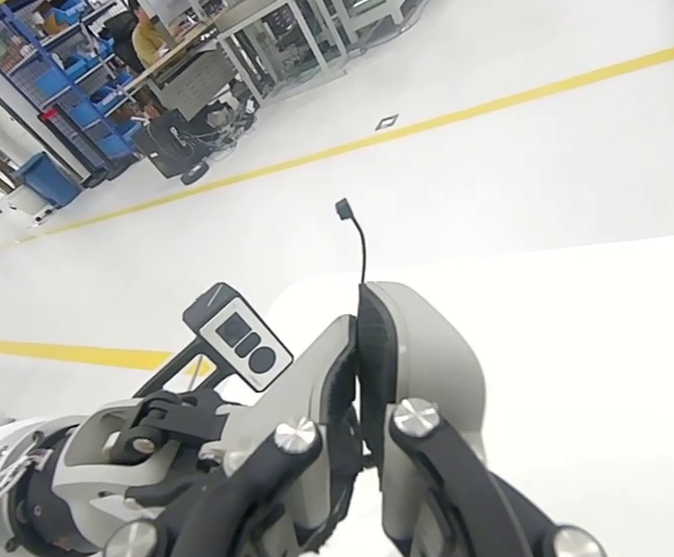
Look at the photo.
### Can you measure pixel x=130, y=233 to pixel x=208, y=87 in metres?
1.50 m

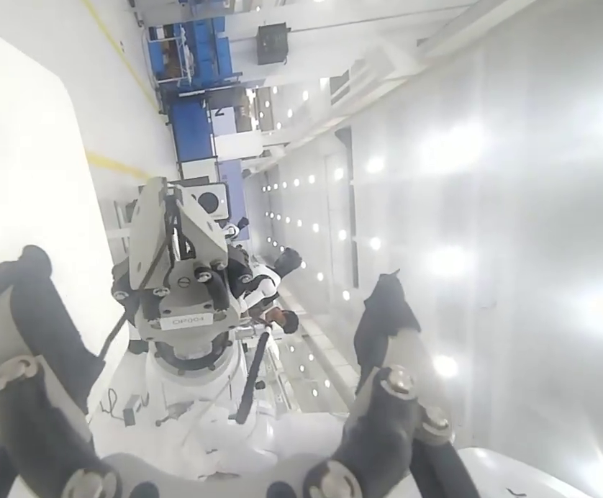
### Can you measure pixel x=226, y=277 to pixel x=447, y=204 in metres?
4.95 m

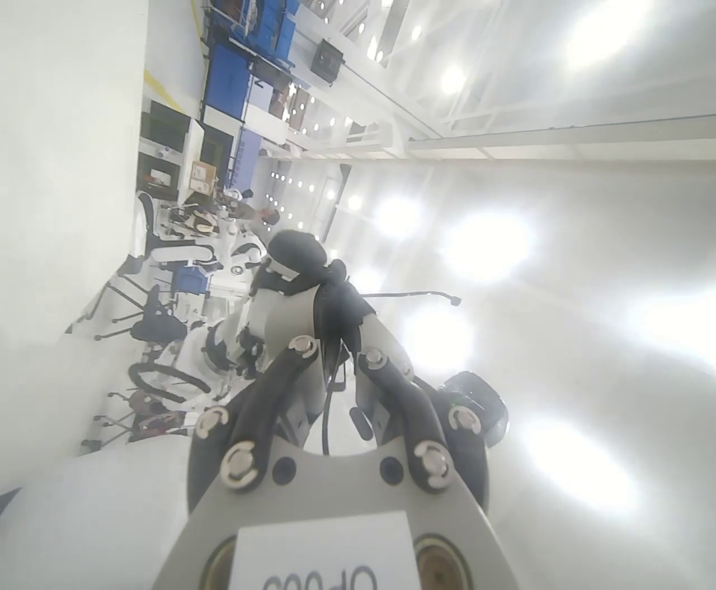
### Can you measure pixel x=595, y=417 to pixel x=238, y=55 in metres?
7.32 m

